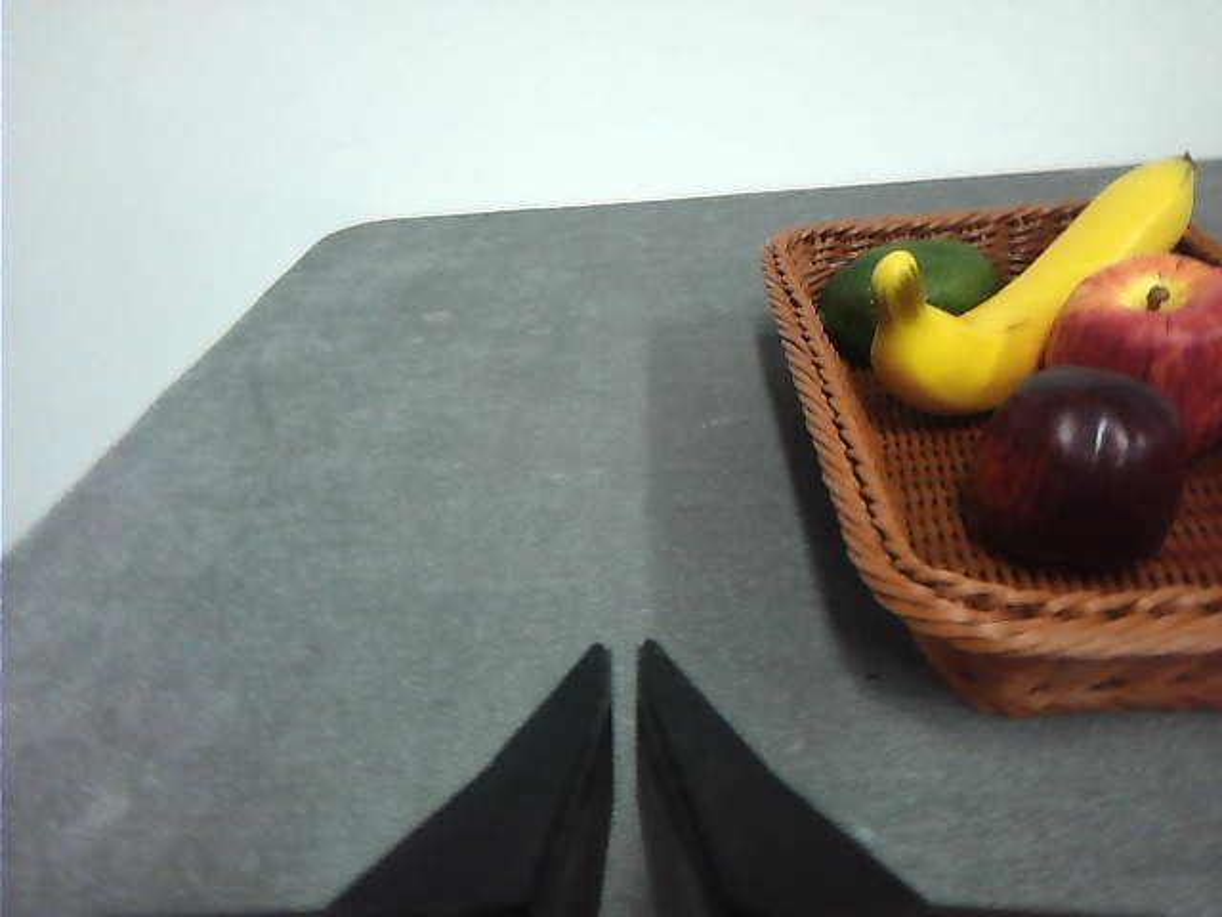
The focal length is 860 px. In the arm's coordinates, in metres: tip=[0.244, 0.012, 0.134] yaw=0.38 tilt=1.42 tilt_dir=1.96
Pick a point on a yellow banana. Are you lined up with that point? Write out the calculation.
Yellow banana: at (1024, 308)
Going straight down, the gripper lands: below the image
Offset right in the image ≈ 0.160 m
Offset up in the image ≈ 0.249 m
Image right, in the arm's axes = (cos(yaw), sin(yaw)) = (cos(0.38), sin(0.38)) = (0.929, 0.371)
Image up, in the arm's axes = (-sin(yaw), cos(yaw)) = (-0.371, 0.929)
Move = offset right · image right + offset up · image up = 0.160 · (0.929, 0.371) + 0.249 · (-0.371, 0.929) = (0.056, 0.291) m
Goal = tip + move = (0.244, 0.012) + (0.056, 0.291) = (0.300, 0.303) m
Length of the move = √(0.056² + 0.291²) = 0.296 m
Lined up (within 0.02 m)? 0.296 ≥ 0.02, so no
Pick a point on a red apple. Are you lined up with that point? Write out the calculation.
Red apple: at (1146, 323)
Going straight down, the gripper lands: below the image
Offset right in the image ≈ 0.177 m
Offset up in the image ≈ 0.192 m
Image right, in the arm's axes = (cos(yaw), sin(yaw)) = (cos(0.38), sin(0.38)) = (0.929, 0.371)
Image up, in the arm's axes = (-sin(yaw), cos(yaw)) = (-0.371, 0.929)
Move = offset right · image right + offset up · image up = 0.177 · (0.929, 0.371) + 0.192 · (-0.371, 0.929) = (0.093, 0.244) m
Goal = tip + move = (0.244, 0.012) + (0.093, 0.244) = (0.337, 0.256) m
Length of the move = √(0.093² + 0.244²) = 0.261 m
Lined up (within 0.02 m)? 0.261 ≥ 0.02, so no
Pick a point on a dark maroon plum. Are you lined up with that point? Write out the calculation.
Dark maroon plum: at (1077, 470)
Going straight down, the gripper lands: below the image
Offset right in the image ≈ 0.131 m
Offset up in the image ≈ 0.134 m
Image right, in the arm's axes = (cos(yaw), sin(yaw)) = (cos(0.38), sin(0.38)) = (0.929, 0.371)
Image up, in the arm's axes = (-sin(yaw), cos(yaw)) = (-0.371, 0.929)
Move = offset right · image right + offset up · image up = 0.131 · (0.929, 0.371) + 0.134 · (-0.371, 0.929) = (0.072, 0.173) m
Goal = tip + move = (0.244, 0.012) + (0.072, 0.173) = (0.316, 0.185) m
Length of the move = √(0.072² + 0.173²) = 0.187 m
Lined up (within 0.02 m)? 0.187 ≥ 0.02, so no
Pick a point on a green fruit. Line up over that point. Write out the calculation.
Green fruit: at (951, 274)
Going straight down, the gripper lands: below the image
Offset right in the image ≈ 0.143 m
Offset up in the image ≈ 0.288 m
Image right, in the arm's axes = (cos(yaw), sin(yaw)) = (cos(0.38), sin(0.38)) = (0.929, 0.371)
Image up, in the arm's axes = (-sin(yaw), cos(yaw)) = (-0.371, 0.929)
Move = offset right · image right + offset up · image up = 0.143 · (0.929, 0.371) + 0.288 · (-0.371, 0.929) = (0.026, 0.321) m
Goal = tip + move = (0.244, 0.012) + (0.026, 0.321) = (0.270, 0.333) m
Length of the move = √(0.026² + 0.321²) = 0.322 m
Lined up to begin with (within 0.02 m)? 0.322 ≥ 0.02, so no
